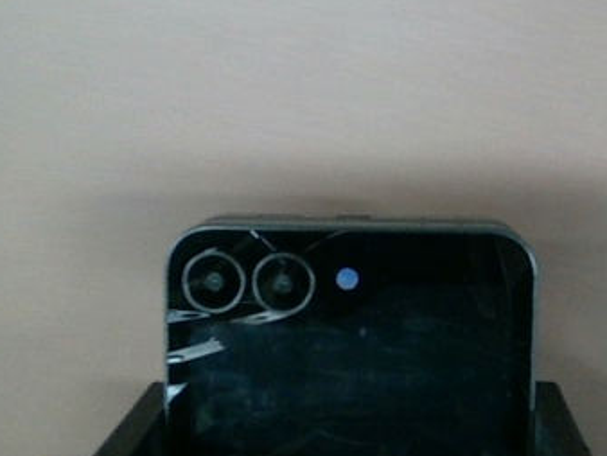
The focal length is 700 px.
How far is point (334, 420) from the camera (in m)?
0.133
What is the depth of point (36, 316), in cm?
18.4
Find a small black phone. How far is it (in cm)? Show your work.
Pixel: (349, 390)
Opposite edges: (166, 393), (532, 393)
Apparent size = 532 - 166 = 366 px
Physical size ≈ 7.1 cm
Distance = focal length × physical size / apparent size = 700 × 7.1 / 366 = 13.6 cm
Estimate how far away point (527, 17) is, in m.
0.175
